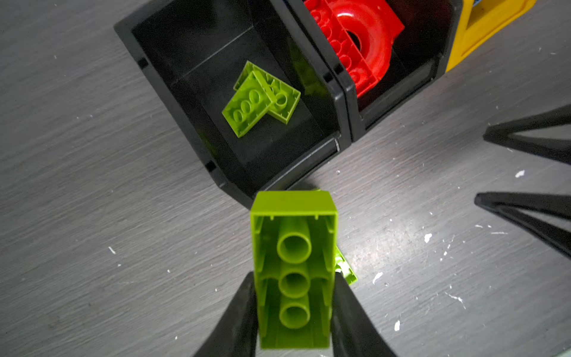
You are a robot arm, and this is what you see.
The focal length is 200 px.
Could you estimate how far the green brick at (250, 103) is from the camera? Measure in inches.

8

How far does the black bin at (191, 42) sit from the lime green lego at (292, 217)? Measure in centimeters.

20

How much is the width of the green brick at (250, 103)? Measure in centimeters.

3

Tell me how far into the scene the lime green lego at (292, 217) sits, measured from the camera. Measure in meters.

0.08

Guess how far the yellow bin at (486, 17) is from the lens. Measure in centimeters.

20

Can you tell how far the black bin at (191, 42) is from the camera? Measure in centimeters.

20

